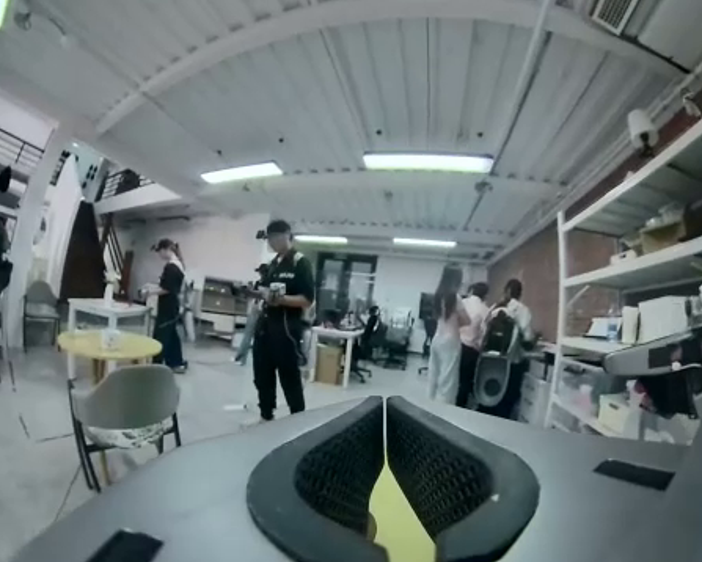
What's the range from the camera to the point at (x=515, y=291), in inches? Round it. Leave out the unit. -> 79
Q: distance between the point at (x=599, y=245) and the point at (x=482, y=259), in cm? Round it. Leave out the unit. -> 326
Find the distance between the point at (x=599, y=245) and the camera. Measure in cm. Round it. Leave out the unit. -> 157
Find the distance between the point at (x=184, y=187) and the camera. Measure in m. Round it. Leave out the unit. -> 3.72
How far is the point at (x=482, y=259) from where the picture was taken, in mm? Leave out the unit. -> 4791
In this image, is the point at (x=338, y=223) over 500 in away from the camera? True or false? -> False.
